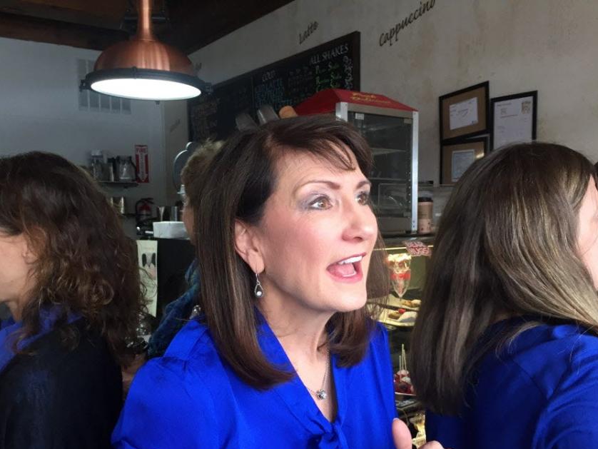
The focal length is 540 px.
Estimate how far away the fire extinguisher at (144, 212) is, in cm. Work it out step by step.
Opposite edges: (144, 197), (144, 222)
Actual size ≈ 31.1 cm
Size in the image = 222 − 197 = 25 px
Distance = focal length × actual size / size in the image = 540 × 31.1 / 25 = 671.8 cm
